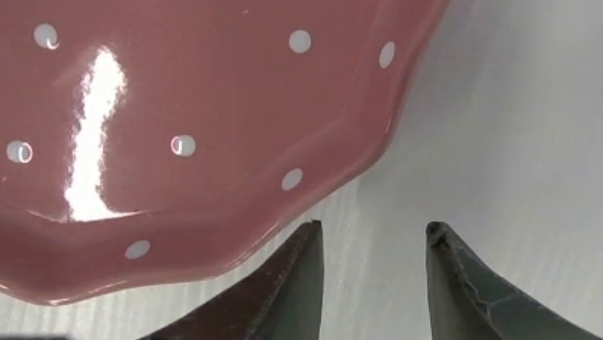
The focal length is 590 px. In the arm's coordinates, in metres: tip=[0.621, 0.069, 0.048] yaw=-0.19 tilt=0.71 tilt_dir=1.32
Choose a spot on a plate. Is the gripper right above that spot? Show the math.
Plate: at (171, 5)
Spot straight below the gripper: (369, 201)
Offset right in the picture ≈ -0.054 m
Offset up in the picture ≈ 0.056 m
Picture right, in the arm's axes = (cos(yaw), sin(yaw)) = (cos(-0.19), sin(-0.19)) = (0.982, -0.189)
Picture up, in the arm's axes = (-sin(yaw), cos(yaw)) = (0.189, 0.982)
Move = offset right × picture right + offset up × picture up = -0.054 × (0.982, -0.189) + 0.056 × (0.189, 0.982) = (-0.042, 0.065) m
New position = tip + move = (0.621, 0.069) + (-0.042, 0.065) = (0.579, 0.134) m
Length of the move = √((-0.042)² + 0.065²) = 0.077 m
Lined up (within 0.02 m)? 0.077 ≥ 0.02, so no
